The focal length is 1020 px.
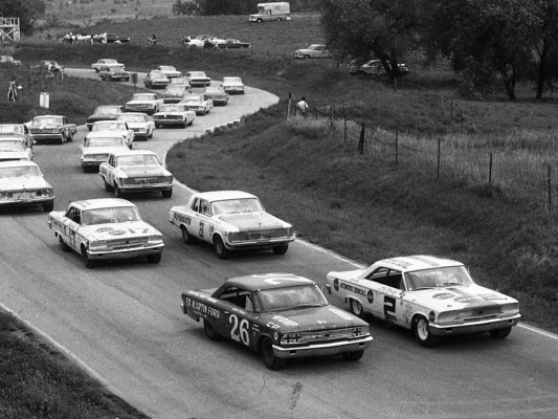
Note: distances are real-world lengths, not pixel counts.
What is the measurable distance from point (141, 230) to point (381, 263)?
21.8 ft

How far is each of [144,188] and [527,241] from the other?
13.2 metres

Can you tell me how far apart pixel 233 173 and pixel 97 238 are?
571 inches

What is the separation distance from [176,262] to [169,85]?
52.6 meters

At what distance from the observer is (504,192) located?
2563 cm

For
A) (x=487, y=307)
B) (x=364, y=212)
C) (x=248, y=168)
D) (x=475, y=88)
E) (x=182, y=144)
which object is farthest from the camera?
(x=475, y=88)

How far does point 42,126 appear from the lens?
46655mm

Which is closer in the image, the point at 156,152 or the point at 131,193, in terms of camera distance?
the point at 131,193

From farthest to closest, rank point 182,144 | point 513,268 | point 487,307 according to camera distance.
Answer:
point 182,144 > point 513,268 > point 487,307

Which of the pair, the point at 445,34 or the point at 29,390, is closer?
the point at 29,390

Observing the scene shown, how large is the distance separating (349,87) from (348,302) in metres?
51.2

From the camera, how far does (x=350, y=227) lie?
27.4 m

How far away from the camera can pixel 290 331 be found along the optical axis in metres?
15.2

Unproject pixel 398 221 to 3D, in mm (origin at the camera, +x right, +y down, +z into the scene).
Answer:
(3237, 327, 27614)

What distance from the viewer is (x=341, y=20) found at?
72.3 meters

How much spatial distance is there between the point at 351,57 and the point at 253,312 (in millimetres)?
61921

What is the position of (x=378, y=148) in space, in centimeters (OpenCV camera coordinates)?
(335, -207, 3434)

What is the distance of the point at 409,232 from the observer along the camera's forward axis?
26.4 m

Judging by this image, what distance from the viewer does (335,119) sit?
43260 mm

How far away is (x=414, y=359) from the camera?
16.3 m

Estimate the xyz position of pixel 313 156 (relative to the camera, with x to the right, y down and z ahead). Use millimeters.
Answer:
(1221, -1870, 35960)

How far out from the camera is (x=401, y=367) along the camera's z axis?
52.2ft

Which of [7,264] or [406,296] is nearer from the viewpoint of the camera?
[406,296]
